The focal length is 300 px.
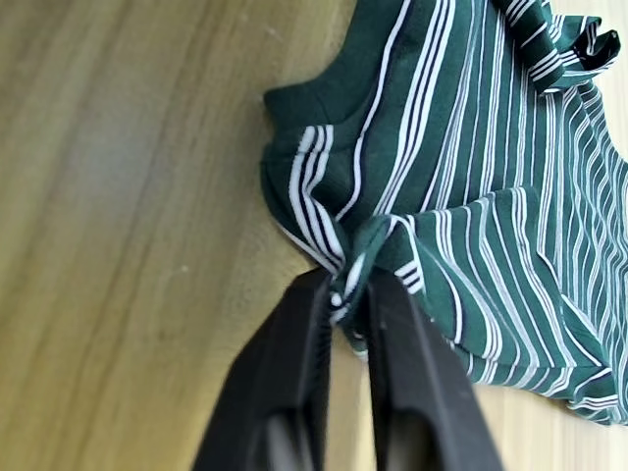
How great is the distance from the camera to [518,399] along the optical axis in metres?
0.193

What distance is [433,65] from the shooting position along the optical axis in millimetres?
150

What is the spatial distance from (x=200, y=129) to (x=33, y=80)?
0.044 metres

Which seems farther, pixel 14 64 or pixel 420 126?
pixel 420 126

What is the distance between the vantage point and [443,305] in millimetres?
138

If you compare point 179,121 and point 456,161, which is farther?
point 456,161

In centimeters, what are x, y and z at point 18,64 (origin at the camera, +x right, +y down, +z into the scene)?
(-8.2, -5.1, 7.8)

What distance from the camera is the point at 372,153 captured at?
0.126 meters

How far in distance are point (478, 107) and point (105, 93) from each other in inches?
7.39

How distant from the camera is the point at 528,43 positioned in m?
0.212

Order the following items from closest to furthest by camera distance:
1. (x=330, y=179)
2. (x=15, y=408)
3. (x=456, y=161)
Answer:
1. (x=15, y=408)
2. (x=330, y=179)
3. (x=456, y=161)

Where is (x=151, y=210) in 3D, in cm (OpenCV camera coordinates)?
(-5.3, -1.3, 9.3)

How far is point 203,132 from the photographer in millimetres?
102

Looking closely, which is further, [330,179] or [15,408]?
[330,179]

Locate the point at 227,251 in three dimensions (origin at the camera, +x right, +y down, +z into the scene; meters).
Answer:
(-0.033, 0.000, 0.104)

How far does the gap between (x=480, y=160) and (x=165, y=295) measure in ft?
0.590

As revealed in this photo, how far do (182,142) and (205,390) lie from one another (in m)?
0.082

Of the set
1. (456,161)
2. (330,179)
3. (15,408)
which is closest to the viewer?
(15,408)

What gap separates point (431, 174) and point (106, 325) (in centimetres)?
14.6

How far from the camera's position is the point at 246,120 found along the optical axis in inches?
4.41

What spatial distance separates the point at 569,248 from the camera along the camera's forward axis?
240 millimetres

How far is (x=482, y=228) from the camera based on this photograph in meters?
0.170

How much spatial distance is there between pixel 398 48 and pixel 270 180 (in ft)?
0.302
